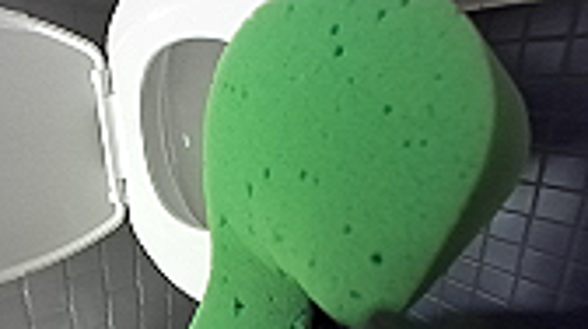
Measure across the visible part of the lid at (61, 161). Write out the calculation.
Actual size ≈ 32.5 cm
Opposite edges: (61, 29), (61, 257)
Size in the image = 257 - 29 = 228 px
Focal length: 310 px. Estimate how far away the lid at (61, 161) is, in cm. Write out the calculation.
Distance from the camera = focal length * actual size / size in the image = 310 * 32.5 / 228 = 44.2 cm
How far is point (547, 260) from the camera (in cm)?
45.6
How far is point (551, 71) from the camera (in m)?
0.43
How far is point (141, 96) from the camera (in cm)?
41.2
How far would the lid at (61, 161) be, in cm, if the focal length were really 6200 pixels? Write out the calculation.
Distance from the camera = focal length * actual size / size in the image = 6200 * 32.5 / 228 = 883.8 cm
